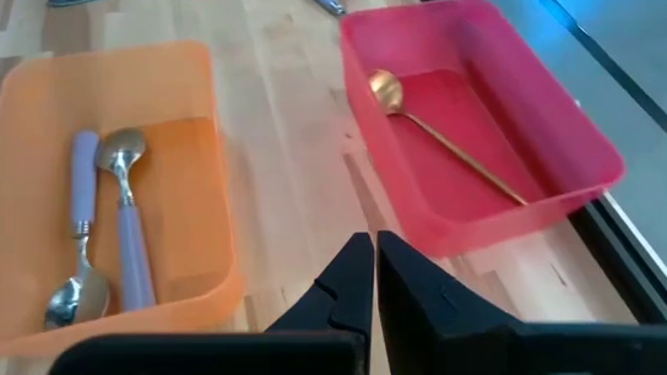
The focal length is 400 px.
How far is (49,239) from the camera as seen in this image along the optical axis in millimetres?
253

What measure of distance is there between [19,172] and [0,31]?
0.227 metres

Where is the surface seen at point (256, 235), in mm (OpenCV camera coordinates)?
(-51, 32, 269)

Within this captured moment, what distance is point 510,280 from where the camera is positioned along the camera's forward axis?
0.257 metres

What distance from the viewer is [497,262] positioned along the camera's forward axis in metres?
0.263

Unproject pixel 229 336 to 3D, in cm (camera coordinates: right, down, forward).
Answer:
(-0.9, 1.3, 3.6)

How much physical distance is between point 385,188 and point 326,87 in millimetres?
114

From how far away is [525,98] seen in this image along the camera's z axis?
0.289 m

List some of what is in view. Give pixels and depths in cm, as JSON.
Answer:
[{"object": "gold spoon", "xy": [439, 137], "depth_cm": 31.0}]

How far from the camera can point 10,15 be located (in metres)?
0.384

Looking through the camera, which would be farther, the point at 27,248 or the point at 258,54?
the point at 258,54

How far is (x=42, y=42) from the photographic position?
0.365 metres

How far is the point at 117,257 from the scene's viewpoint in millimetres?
255

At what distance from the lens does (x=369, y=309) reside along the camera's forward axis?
0.065m

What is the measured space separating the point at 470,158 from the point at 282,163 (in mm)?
142

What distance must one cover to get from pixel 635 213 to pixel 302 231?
4.659ft

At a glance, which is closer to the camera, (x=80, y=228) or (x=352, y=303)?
(x=352, y=303)

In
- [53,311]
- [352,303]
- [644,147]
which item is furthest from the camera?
[644,147]
